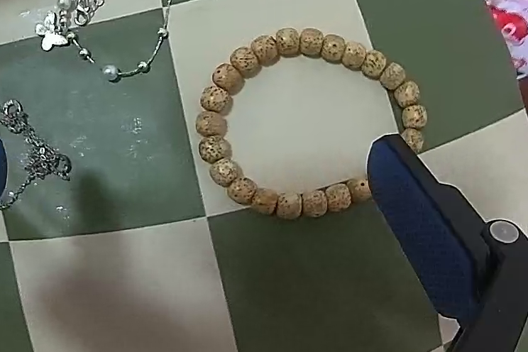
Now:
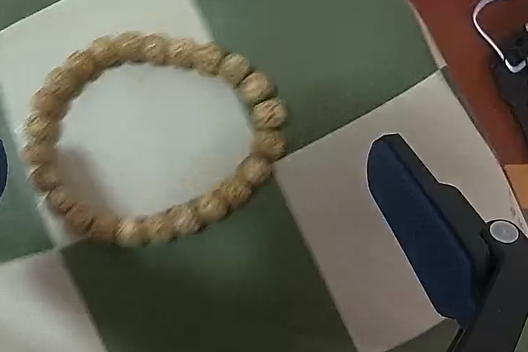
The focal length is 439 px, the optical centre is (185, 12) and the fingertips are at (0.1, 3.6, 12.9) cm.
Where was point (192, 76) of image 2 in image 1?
[358, 76]
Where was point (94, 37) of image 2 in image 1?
[278, 28]
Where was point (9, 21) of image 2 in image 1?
out of view
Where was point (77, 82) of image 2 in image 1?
[258, 64]
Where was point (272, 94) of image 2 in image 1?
[418, 101]
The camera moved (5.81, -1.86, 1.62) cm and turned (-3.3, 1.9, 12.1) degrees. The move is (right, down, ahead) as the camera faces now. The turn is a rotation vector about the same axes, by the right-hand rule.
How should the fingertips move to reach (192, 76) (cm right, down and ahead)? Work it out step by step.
In image 1: (358, 76)
Lens distortion: too large to triangulate
Depth ≈ 13.7 cm
Right of the camera = (x − centre x) × depth ÷ focal length = (192 − 185) × 13.7 ÷ 439 = 0.2 cm
Down from the camera = (y − centre y) × depth ÷ focal length = (76 − 12) × 13.7 ÷ 439 = 2.0 cm
From the fingertips = (right, down, depth) − fingertips = (0.2, 2.0, 13.7) − (0.1, 3.6, 12.9) = (0.1, -1.6, 0.8) cm
Would closing now pinch that exact spot? maybe
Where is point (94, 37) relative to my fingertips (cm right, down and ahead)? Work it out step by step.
In image 1: (278, 28)
Lens distortion: small
Corrected for the turn = (278, 28) rotated by (3.3, -1.9, -12.1) degrees = (262, -15)
Parallax in x = 262 − 94 = 168 px
Pixels from centre = 262 − 185 = 77 px
Depth = (focal length × move right − pixels from centre × move ahead) ÷ parallax = (439 × 5.81 − 77 × 1.62) ÷ 168 = (2550.59 − 124.74) ÷ 168 = 2425.85 ÷ 168 = 14.4 cm
Right of the camera = (x − centre x) × depth ÷ focal length = (94 − 185) × 14.4 ÷ 439 = -3.0 cm
Down from the camera = (y − centre y) × depth ÷ focal length = (37 − 12) × 14.4 ÷ 439 = 0.8 cm
From the fingertips = (right, down, depth) − fingertips = (-3.0, 0.8, 14.4) − (0.1, 3.6, 12.9) = (-3.1, -2.8, 1.5) cm
Would closing now pinch that exact spot? no
